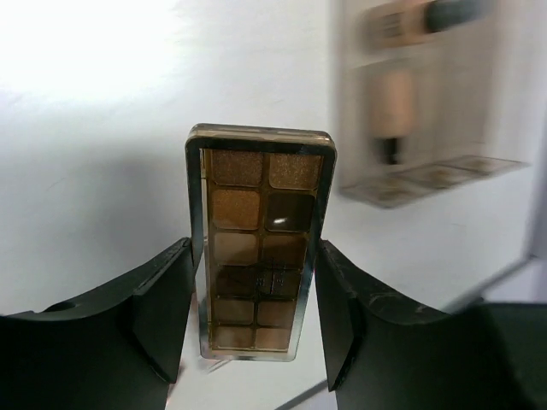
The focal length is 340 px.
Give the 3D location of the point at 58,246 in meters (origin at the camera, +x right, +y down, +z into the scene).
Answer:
(-0.144, 0.026, 0.229)

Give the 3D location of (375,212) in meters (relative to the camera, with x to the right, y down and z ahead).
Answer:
(0.123, 0.004, 0.381)

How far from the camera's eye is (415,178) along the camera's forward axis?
36.8 centimetres

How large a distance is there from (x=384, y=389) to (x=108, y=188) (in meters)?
0.22

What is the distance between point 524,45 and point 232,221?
520 millimetres

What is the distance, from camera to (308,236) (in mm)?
136

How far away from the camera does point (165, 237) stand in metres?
0.27

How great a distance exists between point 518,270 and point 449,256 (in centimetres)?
24.4

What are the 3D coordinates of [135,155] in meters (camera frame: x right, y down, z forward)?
(-0.094, -0.037, 0.238)

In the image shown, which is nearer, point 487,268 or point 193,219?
point 193,219

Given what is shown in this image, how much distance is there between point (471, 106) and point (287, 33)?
0.28 m

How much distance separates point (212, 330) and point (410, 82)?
280 millimetres

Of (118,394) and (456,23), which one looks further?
(456,23)

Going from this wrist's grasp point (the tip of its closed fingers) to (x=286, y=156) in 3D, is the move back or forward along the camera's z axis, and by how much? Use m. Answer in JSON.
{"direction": "back", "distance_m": 0.034}

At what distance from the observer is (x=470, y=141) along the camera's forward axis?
437mm

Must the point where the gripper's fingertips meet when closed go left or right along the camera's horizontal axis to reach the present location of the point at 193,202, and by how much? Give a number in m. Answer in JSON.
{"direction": "left", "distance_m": 0.023}

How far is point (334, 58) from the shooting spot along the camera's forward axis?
0.30 metres

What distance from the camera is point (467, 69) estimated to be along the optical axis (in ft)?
1.30

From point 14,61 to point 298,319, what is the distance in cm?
21.5

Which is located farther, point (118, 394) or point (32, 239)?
point (32, 239)

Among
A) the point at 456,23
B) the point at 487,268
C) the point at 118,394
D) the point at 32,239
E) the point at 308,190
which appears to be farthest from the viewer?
the point at 487,268

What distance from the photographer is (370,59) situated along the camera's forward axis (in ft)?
1.04

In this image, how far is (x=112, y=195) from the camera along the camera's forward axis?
238mm

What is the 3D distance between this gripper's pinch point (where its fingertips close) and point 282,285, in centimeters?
2.2

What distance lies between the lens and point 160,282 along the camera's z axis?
0.10 meters

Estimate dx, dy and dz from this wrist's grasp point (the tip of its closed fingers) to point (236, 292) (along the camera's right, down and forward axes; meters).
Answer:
(-0.009, 0.022, 0.005)

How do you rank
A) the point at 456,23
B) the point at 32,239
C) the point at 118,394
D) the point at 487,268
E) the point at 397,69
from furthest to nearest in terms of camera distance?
the point at 487,268
the point at 397,69
the point at 456,23
the point at 32,239
the point at 118,394
